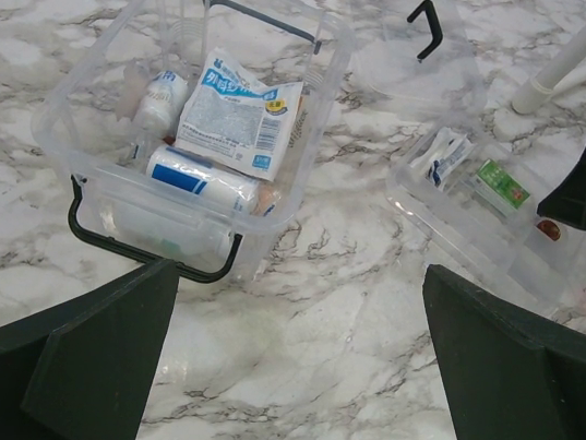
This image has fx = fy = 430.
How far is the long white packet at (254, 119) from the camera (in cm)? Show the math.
Actual size ≈ 8.6 cm
Opposite edges: (192, 95), (289, 133)
Size in the image = √((289 - 192)² + (133 - 95)²) = 104 px
Distance = focal length × actual size / size in the image = 430 × 8.6 / 104 = 35.6 cm
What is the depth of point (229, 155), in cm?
35.1
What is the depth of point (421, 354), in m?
0.37
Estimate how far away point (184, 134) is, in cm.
34.5
